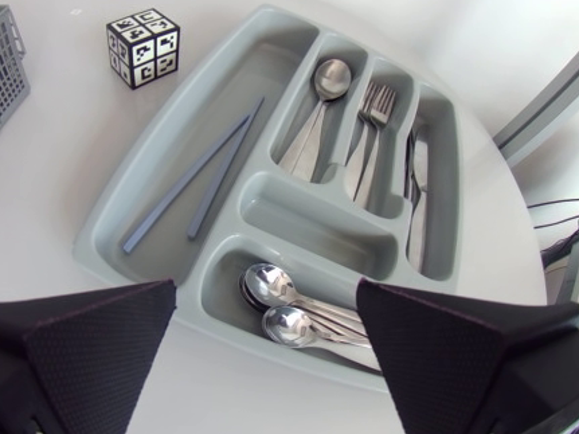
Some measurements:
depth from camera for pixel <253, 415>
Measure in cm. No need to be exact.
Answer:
19 cm.
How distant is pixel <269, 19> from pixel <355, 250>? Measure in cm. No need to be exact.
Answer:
29 cm.
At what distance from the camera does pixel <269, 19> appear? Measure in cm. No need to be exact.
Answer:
32 cm.
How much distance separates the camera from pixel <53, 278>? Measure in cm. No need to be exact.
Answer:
18 cm.
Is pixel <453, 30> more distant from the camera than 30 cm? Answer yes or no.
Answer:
Yes.
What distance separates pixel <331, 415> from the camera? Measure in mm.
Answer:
200 mm.
